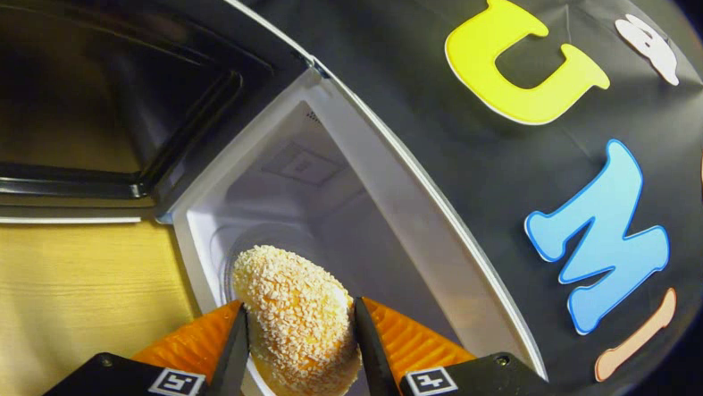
depth of pixel (364,130)
[A] 122mm
[B] 171mm
[C] 241mm
-> [B]
From where this photo was taken, how far away is pixel (212,61)?
[A] 144mm
[B] 101mm
-> [A]
Depth check: which is nearer the camera, the white microwave oven at (354,151) or pixel (199,385)?
[A] the white microwave oven at (354,151)
[B] pixel (199,385)
-> [B]
From the camera's point of view, which is nearer: pixel (194,339) or pixel (141,345)?
[A] pixel (141,345)
[B] pixel (194,339)
-> [B]
How far back from the lens is pixel (387,47)?
[A] 1151mm
[B] 605mm
[C] 2189mm
-> [B]
what depth is pixel (372,174) at
[A] 298mm
[B] 167mm
[C] 94mm
[D] 53mm
-> [B]
Next, the distance between the white microwave oven at (354,151) and pixel (212,61).
[A] 33mm
[B] 112mm
[C] 61mm
-> [B]
Give me the direct distance from pixel (364,130) to pixel (141,345).
[A] 257mm
[B] 134mm
-> [A]
